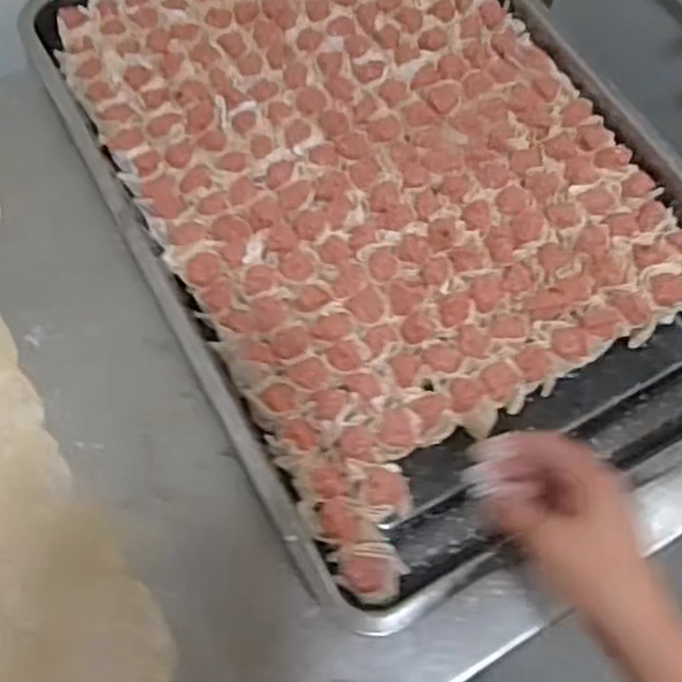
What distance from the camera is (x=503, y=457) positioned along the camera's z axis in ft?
1.62

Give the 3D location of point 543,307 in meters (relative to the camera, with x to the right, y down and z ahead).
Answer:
(0.144, -0.024, 0.594)

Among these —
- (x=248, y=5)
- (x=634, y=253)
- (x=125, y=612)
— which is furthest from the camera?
(x=248, y=5)

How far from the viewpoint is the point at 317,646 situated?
1.751 ft

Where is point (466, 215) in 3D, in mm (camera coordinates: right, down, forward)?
(93, -94, 620)

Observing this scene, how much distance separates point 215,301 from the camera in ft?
1.93

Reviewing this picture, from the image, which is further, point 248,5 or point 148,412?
point 248,5

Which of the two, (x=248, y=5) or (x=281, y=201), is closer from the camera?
(x=281, y=201)

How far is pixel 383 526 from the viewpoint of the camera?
569 mm

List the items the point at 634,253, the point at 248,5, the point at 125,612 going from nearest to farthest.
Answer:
the point at 125,612 → the point at 634,253 → the point at 248,5

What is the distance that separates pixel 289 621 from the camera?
53.8 centimetres

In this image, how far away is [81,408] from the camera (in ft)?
1.91

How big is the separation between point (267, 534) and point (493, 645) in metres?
0.16

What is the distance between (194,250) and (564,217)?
276 millimetres

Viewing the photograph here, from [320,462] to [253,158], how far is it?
0.25 meters

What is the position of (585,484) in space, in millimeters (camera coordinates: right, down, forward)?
(129, 76, 444)

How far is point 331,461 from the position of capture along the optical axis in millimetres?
541

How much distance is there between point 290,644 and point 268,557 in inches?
2.23

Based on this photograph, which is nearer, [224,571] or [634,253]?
[224,571]

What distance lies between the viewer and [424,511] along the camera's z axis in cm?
56.0

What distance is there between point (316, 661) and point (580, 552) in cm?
19.8

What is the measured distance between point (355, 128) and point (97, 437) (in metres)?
0.31

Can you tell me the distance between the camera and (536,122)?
65.6 centimetres
